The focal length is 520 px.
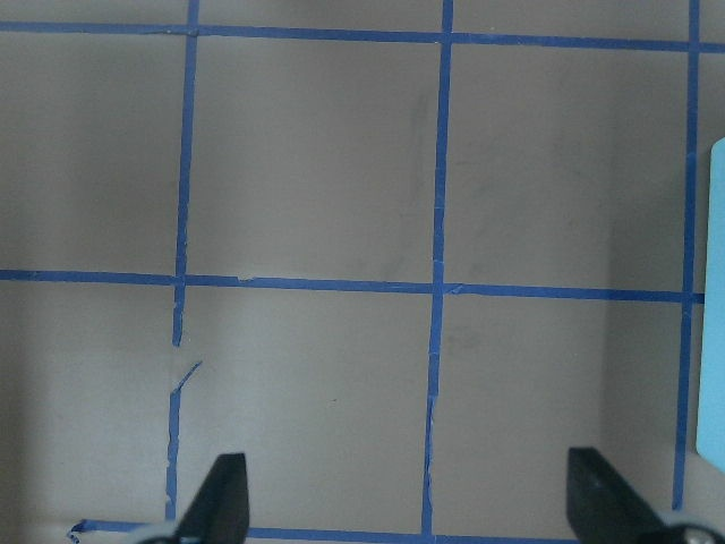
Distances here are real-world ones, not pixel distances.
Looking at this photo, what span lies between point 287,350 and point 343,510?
0.532ft

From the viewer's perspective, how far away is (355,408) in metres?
0.500

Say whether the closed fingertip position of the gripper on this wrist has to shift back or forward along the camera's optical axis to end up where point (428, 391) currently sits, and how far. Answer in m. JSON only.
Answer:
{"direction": "forward", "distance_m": 0.340}

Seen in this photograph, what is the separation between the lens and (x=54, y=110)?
0.500m

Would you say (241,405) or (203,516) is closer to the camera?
(203,516)

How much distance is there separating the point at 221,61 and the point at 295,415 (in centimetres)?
34.5

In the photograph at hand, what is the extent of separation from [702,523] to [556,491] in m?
0.144

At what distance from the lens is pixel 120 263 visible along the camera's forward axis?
1.643 ft

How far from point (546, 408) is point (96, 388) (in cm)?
43.1

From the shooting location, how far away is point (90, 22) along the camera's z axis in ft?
1.639

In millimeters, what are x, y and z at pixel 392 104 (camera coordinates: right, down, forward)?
(22, -156, 499)

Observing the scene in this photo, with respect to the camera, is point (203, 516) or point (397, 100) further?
point (397, 100)

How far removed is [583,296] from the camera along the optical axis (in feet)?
1.635

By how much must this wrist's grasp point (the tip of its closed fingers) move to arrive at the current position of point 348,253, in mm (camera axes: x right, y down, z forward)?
(-31, -74, 340)

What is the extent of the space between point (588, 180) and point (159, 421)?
47.0cm

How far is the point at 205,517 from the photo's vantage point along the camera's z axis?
4.39 inches

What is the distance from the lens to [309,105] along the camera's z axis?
499 millimetres

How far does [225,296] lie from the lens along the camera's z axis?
50.0 centimetres

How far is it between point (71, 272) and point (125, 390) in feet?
0.407

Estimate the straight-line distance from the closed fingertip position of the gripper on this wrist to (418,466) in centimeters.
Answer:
36.5

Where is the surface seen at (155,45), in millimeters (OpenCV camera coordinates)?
(-204, -213, 499)

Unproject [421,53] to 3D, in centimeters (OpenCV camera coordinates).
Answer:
(5.0, -20.4, 49.8)

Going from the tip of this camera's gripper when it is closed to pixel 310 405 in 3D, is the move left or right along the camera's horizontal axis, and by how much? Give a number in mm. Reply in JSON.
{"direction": "left", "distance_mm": 67}

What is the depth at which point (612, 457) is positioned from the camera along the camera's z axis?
49.8 centimetres
